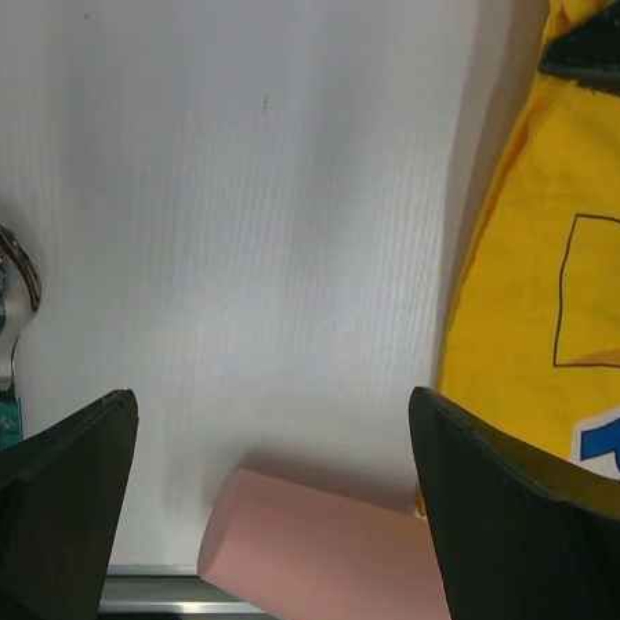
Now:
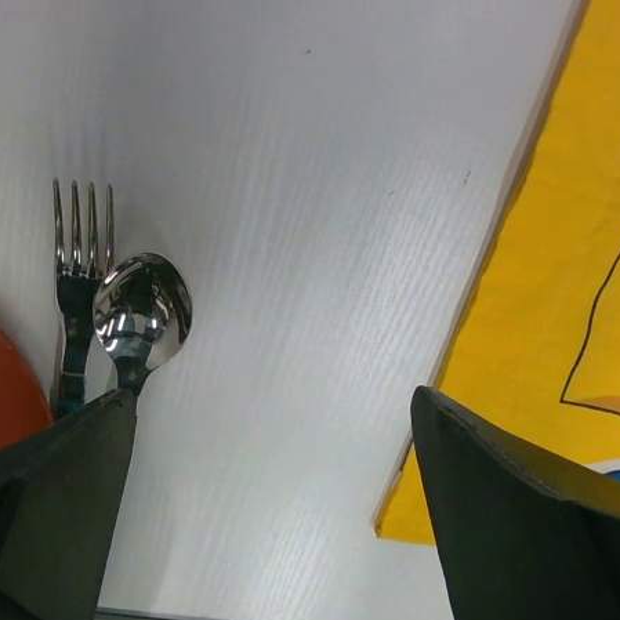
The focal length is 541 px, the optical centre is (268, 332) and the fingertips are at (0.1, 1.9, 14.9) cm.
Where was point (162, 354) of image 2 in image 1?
[20, 305]
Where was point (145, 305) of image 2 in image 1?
out of view
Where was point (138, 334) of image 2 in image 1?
out of view
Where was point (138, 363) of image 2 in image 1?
[2, 319]
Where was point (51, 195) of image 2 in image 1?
out of view
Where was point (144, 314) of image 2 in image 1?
out of view
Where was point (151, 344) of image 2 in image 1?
[2, 297]
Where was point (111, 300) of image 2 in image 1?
out of view
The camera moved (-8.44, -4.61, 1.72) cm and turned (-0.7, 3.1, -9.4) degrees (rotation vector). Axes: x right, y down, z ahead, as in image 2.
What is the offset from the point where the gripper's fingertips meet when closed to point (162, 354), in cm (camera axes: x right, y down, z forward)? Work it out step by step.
Match in image 1: (20, 305)
Lens distortion: small
With the camera's turn undone = (20, 305) rotated by (0.7, -3.1, 9.4) degrees = (-8, 254)
Shift in x = -8 - 162 = -170 px
Pixels from centre = -8 - 268 = -276 px
Depth = (focal length * move right - pixels from centre * move ahead) / shift = (541 * (-8.44) - (-276) * 1.72) / (-170) = (-4566.04 - (-474.72)) / (-170) = -4091.32 / (-170) = 24.1 cm
Right of the camera = (x - centre x) * depth / focal length = (162 - 268) * 24.1 / 541 = -4.7 cm
Down from the camera = (y - centre y) * depth / focal length = (354 - 332) * 24.1 / 541 = 1.0 cm
From the fingertips = (right, down, depth) - fingertips = (-4.7, 1.0, 24.1) - (0.1, 1.9, 14.9) = (-4.8, -0.9, 9.2) cm
Between the fingers? no
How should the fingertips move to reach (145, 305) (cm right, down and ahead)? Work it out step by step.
Match in image 1: out of view, so can't triangulate
Depth ≈ 21.2 cm
Right of the camera = (x - centre x) * depth / focal length = (145 - 268) * 21.2 / 541 = -4.8 cm
Down from the camera = (y - centre y) * depth / focal length = (305 - 332) * 21.2 / 541 = -1.1 cm
From the fingertips = (right, down, depth) - fingertips = (-4.8, -1.1, 21.2) - (0.1, 1.9, 14.9) = (-4.9, -3.0, 6.3) cm
Between the fingers? no
